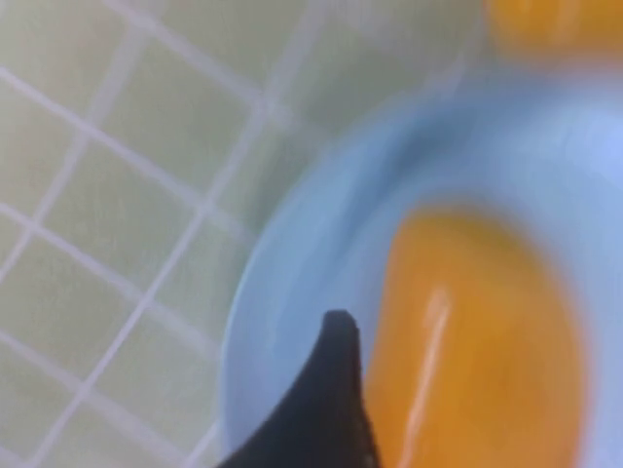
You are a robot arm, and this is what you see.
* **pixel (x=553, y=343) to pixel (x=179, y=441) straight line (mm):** 145
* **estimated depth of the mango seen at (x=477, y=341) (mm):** 202
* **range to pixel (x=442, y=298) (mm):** 201
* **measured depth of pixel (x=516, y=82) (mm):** 192
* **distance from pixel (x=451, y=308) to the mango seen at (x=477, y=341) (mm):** 15
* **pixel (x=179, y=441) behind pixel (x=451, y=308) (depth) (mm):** 35
